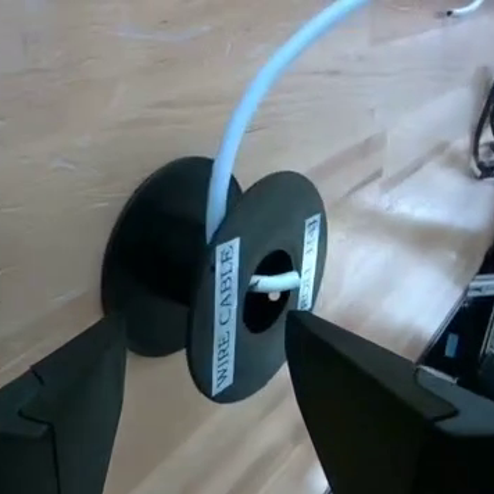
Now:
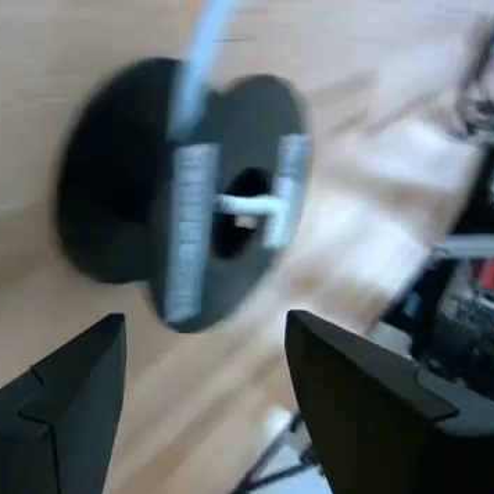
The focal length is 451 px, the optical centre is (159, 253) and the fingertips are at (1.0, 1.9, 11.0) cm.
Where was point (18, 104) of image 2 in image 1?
[73, 213]
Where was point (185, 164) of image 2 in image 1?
[220, 258]
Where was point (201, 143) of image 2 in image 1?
[232, 238]
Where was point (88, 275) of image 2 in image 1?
[135, 351]
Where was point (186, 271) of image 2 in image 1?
[225, 348]
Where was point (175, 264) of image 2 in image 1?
[216, 343]
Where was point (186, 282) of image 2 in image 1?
[225, 357]
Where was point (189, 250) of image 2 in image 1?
[226, 330]
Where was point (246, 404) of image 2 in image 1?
[287, 463]
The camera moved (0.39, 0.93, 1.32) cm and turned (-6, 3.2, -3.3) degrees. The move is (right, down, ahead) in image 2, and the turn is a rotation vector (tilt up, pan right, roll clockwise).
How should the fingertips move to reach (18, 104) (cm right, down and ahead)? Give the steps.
Match in image 1: (73, 213)
Lens distortion: small
Corrected for the turn = (73, 213) rotated by (6, -3.2, 3.3) degrees = (49, 158)
Shift in y = 158 - 104 = 54 px
Pixels from centre = 158 - 253 = -95 px
Depth = (focal length × move down - pixels from centre × move ahead) / shift = (451 × 0.93 - (-95) × 1.32) / 54 = (419.43 - (-125.4)) / 54 = 544.83 / 54 = 10.1 cm
Right of the camera = (x - centre x) × depth / focal length = (18 - 159) × 10.1 / 451 = -3.2 cm
Down from the camera = (y - centre y) × depth / focal length = (104 - 253) × 10.1 / 451 = -3.3 cm
Offset = (right, down, depth) - fingertips = (-3.2, -3.3, 10.1) - (1.0, 1.9, 11.0) = (-4.2, -5.2, -0.9) cm
If I closed now, would that point be between the fingertips? no
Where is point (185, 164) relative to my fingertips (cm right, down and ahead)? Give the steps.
Match in image 1: (220, 258)
Lens distortion: small
Corrected for the turn = (220, 258) rotated by (6, -3.2, 3.3) degrees = (196, 214)
Shift in y = 214 - 164 = 50 px
Pixels from centre = 214 - 253 = -39 px
Depth = (focal length × move down - pixels from centre × move ahead) / shift = (451 × 0.93 - (-39) × 1.32) / 50 = (419.43 - (-51.48)) / 50 = 470.91 / 50 = 9.4 cm
Right of the camera = (x - centre x) × depth / focal length = (185 - 159) × 9.4 / 451 = 0.5 cm
Down from the camera = (y - centre y) × depth / focal length = (164 - 253) × 9.4 / 451 = -1.9 cm
Offset = (right, down, depth) - fingertips = (0.5, -1.9, 9.4) - (1.0, 1.9, 11.0) = (-0.5, -3.8, -1.6) cm
If I closed now, would that point be between the fingertips? no
